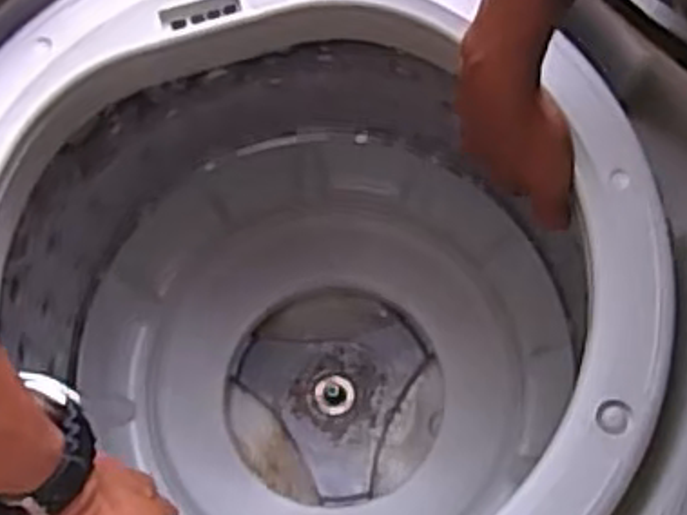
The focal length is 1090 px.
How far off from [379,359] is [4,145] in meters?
0.51

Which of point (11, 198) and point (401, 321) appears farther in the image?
point (401, 321)

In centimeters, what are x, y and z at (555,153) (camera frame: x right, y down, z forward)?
(11.9, -5.8, 60.4)

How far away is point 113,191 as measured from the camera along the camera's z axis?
91.7cm

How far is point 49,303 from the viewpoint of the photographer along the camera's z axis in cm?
88.1

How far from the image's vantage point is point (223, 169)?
1.02 m

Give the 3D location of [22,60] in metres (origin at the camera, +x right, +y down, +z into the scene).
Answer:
(-0.186, -0.114, 0.649)

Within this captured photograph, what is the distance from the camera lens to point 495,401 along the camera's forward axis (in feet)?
3.44

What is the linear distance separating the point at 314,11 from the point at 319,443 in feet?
1.67

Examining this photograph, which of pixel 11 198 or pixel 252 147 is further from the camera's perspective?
pixel 252 147

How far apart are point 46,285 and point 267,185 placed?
9.52 inches

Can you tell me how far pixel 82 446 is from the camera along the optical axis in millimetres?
534

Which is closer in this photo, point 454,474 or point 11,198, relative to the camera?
point 11,198

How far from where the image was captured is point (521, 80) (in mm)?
578

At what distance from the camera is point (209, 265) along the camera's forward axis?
107.1cm

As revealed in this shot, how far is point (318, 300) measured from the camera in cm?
114.5

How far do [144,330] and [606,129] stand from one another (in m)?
0.52

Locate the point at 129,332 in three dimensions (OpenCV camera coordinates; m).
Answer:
(-0.190, 0.068, 0.989)

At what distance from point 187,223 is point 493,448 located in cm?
36.4

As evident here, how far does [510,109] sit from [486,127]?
22 mm

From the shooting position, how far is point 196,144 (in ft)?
3.21
